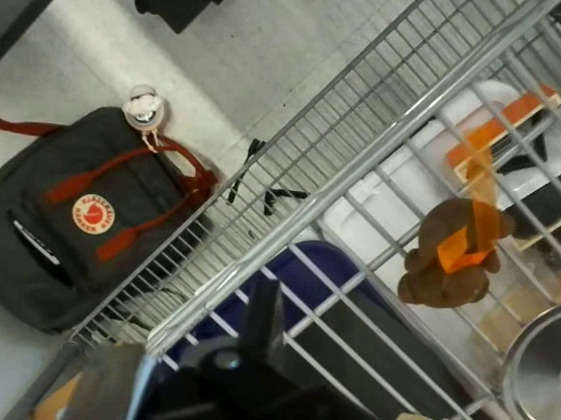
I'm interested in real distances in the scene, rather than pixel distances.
Input: The point at (202, 318) to the point at (558, 79), how far?
Output: approximately 68.9 centimeters
Input: Which has the larger distance to the camera, the point at (91, 58) or the point at (202, 318)?
Output: the point at (91, 58)
Input: What is the distance between the camera and the point at (558, 79)?
Output: approximately 80.8 centimeters
Input: I need to know which is nearer the camera, the point at (220, 409) or the point at (131, 242).
Output: the point at (220, 409)
Input: depth from camera for the point at (107, 331)
Output: approximately 108.4 centimeters
Input: Say the depth of the point at (51, 311).
Output: approximately 101.5 centimeters
Input: Distance of the point at (220, 409) relative to the point at (131, 242)?
Output: approximately 90.6 centimeters
